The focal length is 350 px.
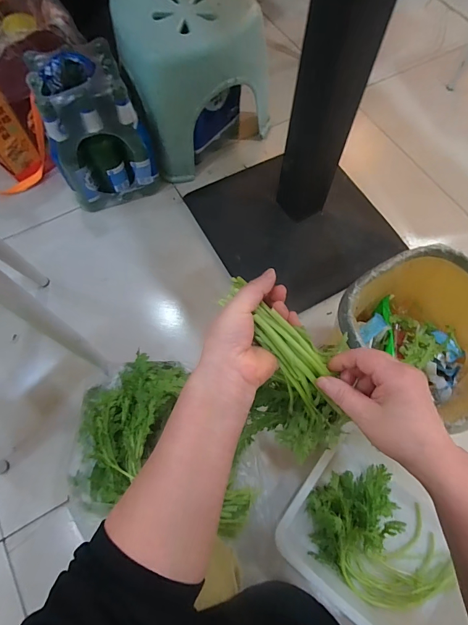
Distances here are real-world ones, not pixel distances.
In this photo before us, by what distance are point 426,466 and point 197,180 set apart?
0.831m

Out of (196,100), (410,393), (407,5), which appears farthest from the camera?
(407,5)

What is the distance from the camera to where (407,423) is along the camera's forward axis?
0.267 m

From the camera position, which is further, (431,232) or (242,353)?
(431,232)

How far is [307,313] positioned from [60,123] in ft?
2.009

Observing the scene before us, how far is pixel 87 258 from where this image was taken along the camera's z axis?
0.835 metres

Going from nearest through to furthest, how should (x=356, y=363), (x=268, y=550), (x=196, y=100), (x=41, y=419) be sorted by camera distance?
(x=356, y=363) < (x=268, y=550) < (x=41, y=419) < (x=196, y=100)

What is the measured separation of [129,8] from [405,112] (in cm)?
81.8

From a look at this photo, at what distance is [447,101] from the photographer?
3.502 feet

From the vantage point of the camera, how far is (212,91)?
75.3 centimetres

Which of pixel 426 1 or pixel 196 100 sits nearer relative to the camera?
pixel 196 100

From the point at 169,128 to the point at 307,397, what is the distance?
69.8cm

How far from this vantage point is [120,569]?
256mm

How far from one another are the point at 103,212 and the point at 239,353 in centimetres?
70.4

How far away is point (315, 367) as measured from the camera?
1.060ft

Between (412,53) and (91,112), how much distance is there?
105.5 centimetres

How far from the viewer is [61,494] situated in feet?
2.068

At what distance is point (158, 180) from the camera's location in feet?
2.900

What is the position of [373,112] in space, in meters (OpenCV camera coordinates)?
(0.426, -0.610, 1.070)

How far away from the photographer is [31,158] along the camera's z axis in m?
0.865

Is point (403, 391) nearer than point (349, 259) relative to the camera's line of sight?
Yes

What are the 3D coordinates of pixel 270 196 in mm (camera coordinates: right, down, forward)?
(83, -260, 790)

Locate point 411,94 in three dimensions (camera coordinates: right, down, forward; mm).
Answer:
(549, -670, 1080)
